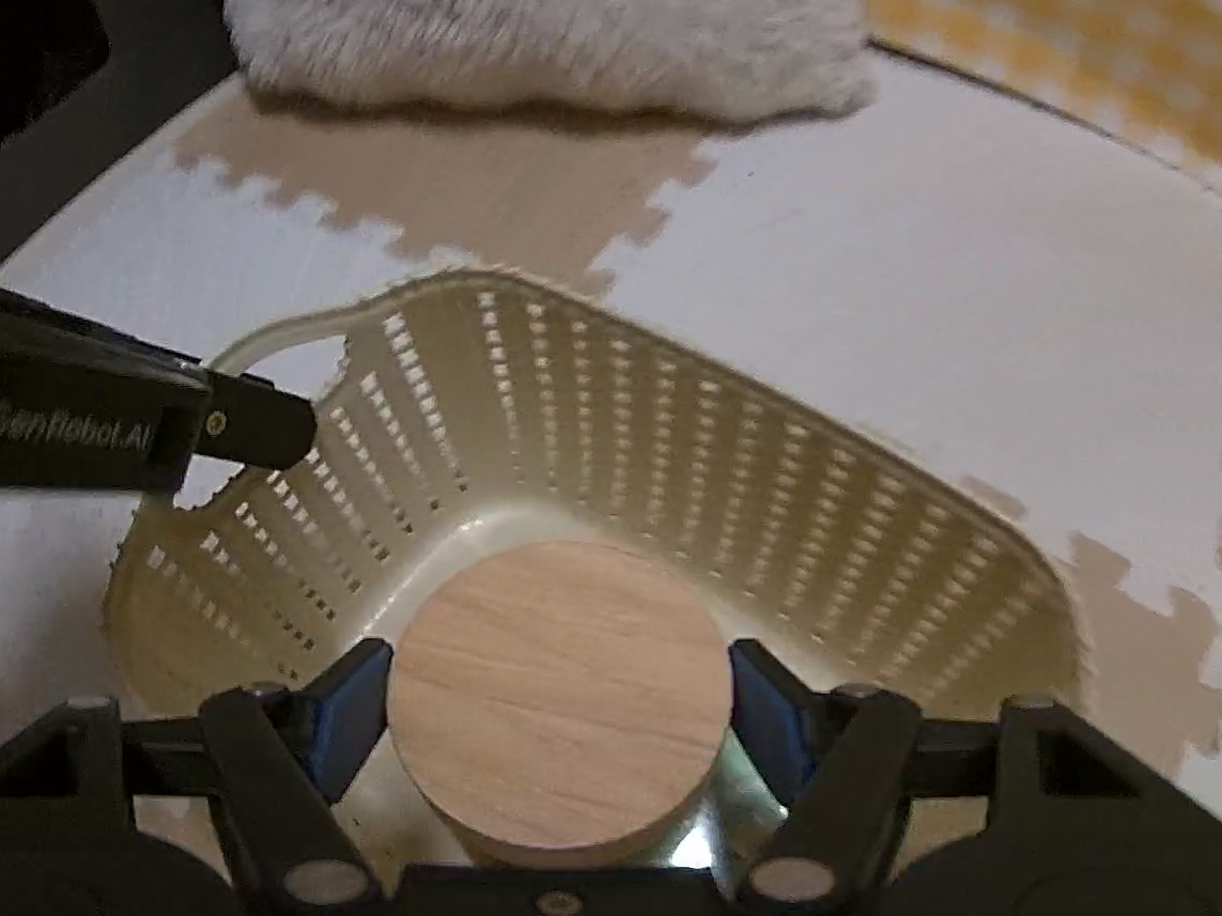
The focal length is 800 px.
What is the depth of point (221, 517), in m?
0.185
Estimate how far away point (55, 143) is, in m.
0.383
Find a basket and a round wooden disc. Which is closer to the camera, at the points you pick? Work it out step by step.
Basket: pixel (492, 412), depth ≈ 23.7 cm
Round wooden disc: pixel (562, 682), depth ≈ 12.8 cm
Comparison: 12.8 < 23.7
Closer to the camera: round wooden disc
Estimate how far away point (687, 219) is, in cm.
34.2
